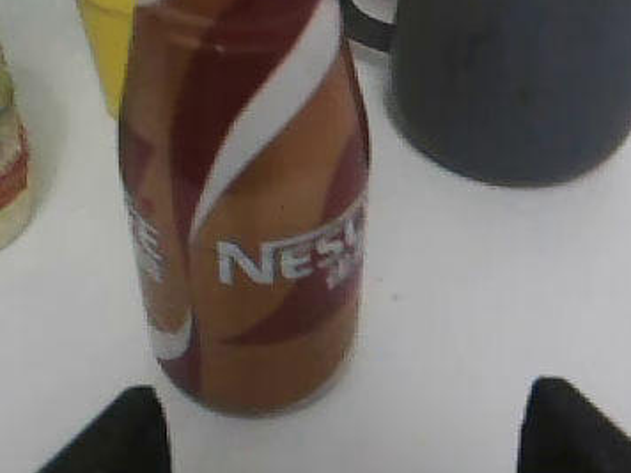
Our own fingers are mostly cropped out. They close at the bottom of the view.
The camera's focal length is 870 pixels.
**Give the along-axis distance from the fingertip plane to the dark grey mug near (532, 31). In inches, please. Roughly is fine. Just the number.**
6

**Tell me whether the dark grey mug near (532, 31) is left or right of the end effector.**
right

